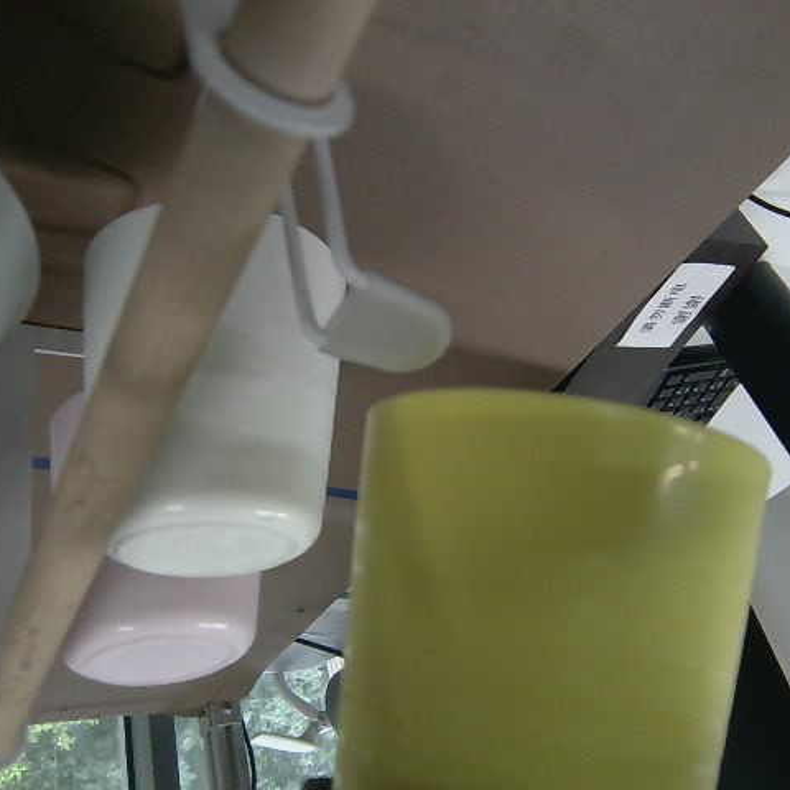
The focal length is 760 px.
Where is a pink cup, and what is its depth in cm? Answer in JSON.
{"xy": [158, 636], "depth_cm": 21.8}
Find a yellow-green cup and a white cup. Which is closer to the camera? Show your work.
Yellow-green cup: at (550, 608), depth ≈ 11.5 cm
White cup: at (223, 428), depth ≈ 17.4 cm
Comparison: 11.5 < 17.4
Closer: yellow-green cup
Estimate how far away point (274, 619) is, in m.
0.643
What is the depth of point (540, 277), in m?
0.397
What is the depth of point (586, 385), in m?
0.562
